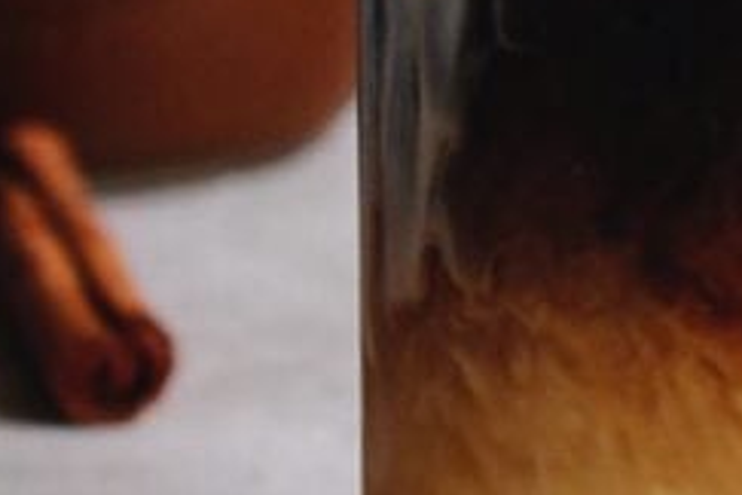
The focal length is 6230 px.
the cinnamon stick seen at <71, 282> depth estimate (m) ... 0.514
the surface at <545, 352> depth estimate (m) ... 0.379
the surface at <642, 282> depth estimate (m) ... 0.375
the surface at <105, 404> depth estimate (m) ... 0.497
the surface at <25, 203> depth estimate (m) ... 0.539
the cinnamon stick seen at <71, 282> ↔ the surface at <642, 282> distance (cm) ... 14.8
